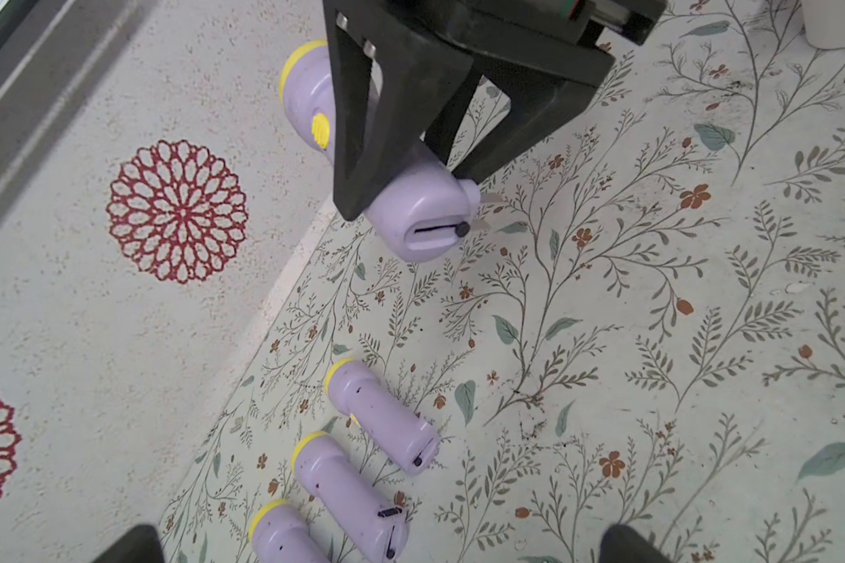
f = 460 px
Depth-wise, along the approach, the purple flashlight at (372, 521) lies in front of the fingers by 16 centimeters.
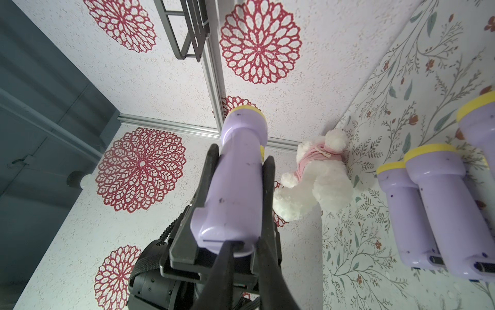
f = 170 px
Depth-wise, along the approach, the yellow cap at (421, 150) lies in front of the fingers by 12 centimeters.
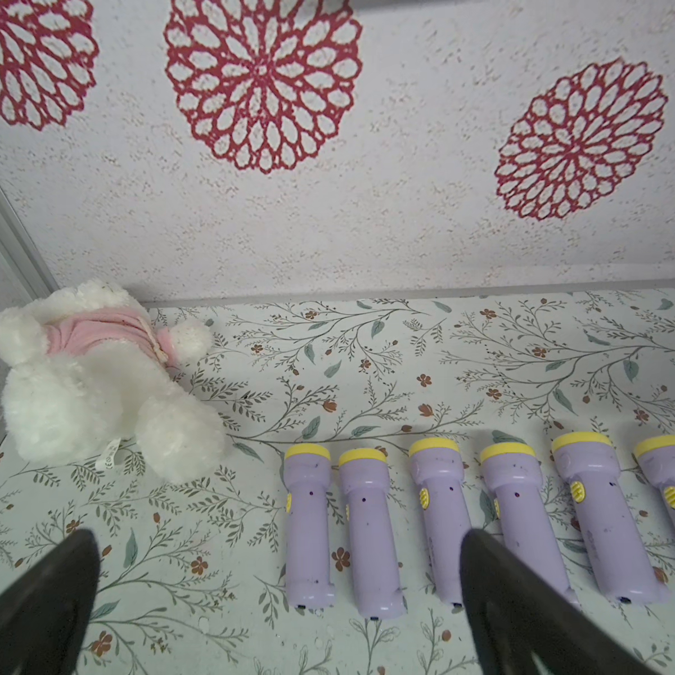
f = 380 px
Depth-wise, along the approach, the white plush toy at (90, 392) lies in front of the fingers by 17 centimeters.
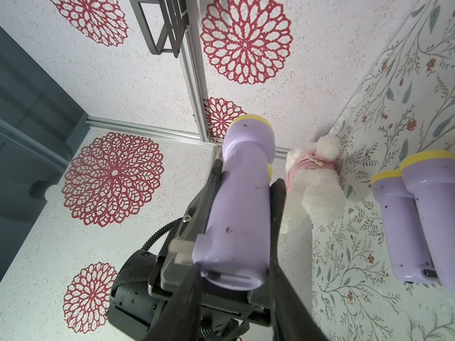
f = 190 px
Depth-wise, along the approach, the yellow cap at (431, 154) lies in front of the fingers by 12 centimeters.
